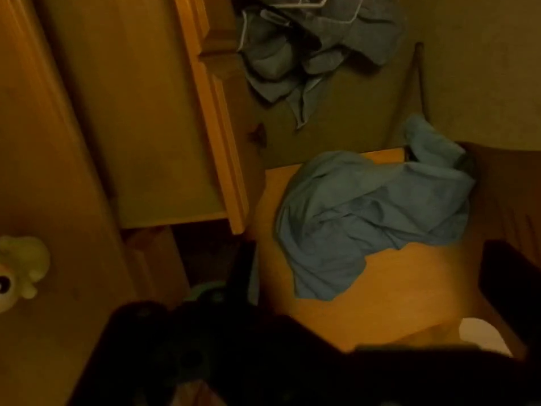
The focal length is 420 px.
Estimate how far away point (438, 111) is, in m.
1.069
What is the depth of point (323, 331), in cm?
87.2
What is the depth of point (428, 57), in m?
1.025
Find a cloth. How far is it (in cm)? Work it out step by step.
Location: (360, 207)
Opposite edges: (281, 247), (468, 160)
Size in pixels = √((468 - 281)² + (247 - 160)²) = 206 px
True size ≈ 34.3 cm
Depth = focal length · true size / size in pixels = 420 · 34.3 / 206 = 69.9 cm
